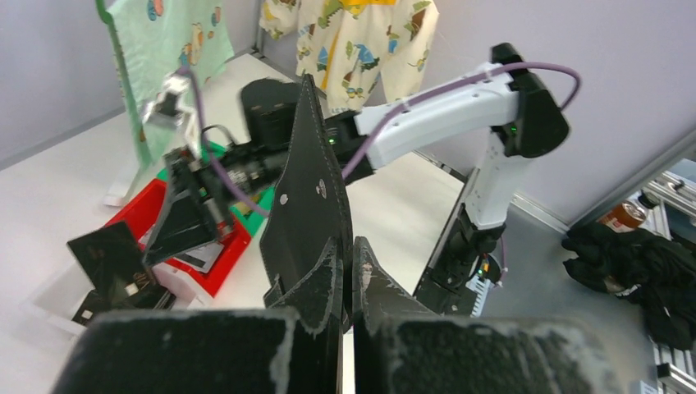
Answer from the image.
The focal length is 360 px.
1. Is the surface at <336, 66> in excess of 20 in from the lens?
Yes
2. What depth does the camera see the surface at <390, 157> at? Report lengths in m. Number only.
0.422
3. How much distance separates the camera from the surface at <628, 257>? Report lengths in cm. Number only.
80.5
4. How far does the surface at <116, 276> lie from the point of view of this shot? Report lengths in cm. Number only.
36.6
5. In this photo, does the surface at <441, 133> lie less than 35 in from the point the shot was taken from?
Yes
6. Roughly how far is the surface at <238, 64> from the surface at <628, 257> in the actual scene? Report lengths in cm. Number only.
107.1
